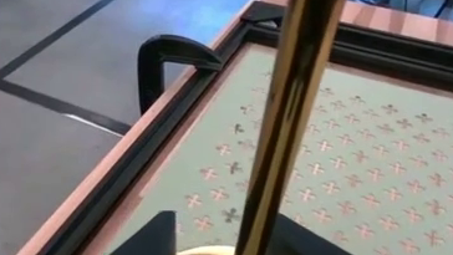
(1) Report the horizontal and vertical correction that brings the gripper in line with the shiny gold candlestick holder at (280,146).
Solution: right 0.007 metres; up 0.034 metres
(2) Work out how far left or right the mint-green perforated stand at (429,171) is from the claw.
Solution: right 0.097 metres
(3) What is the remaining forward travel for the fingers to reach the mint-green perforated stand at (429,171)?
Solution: 0.066 metres
